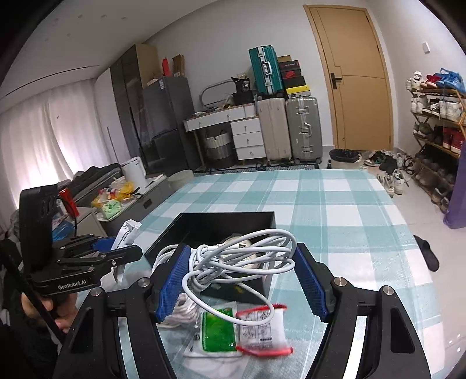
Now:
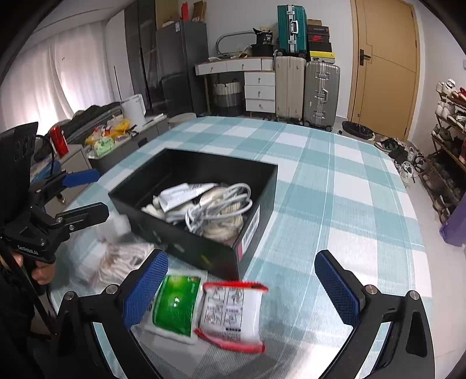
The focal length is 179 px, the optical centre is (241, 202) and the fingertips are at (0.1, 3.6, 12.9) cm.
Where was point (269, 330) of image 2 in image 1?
[294, 337]
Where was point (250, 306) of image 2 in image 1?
[276, 321]
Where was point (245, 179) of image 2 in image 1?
[253, 229]
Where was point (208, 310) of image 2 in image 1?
[244, 330]
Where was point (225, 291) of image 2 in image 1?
[254, 314]
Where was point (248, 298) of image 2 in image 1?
[273, 315]
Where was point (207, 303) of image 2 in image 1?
[242, 325]
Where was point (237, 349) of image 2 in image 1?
[272, 354]
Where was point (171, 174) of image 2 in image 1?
[189, 233]
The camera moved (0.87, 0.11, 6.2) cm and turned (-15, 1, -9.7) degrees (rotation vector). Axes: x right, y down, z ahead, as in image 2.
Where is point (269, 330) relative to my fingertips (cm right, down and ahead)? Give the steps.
In image 1: (294, 337)
Lens distortion: too large to triangulate
Depth by eye ≈ 13.3 cm
Right of the camera ≈ 2.5 cm
Down from the camera ≈ 11.9 cm
From the fingertips = (right, down, depth) - fingertips = (2.5, 11.9, 13.3) - (0.1, 3.6, 12.9) = (2.4, 8.3, 0.4) cm
If I closed now, would that point be between the fingertips? no
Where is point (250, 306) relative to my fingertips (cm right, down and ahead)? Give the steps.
In image 1: (276, 321)
Lens distortion: too large to triangulate
Depth by eye ≈ 13.2 cm
Right of the camera ≈ 0.7 cm
Down from the camera ≈ 8.8 cm
From the fingertips = (right, down, depth) - fingertips = (0.7, 8.8, 13.2) - (0.1, 3.6, 12.9) = (0.6, 5.2, 0.3) cm
If I closed now, would that point be between the fingertips? no
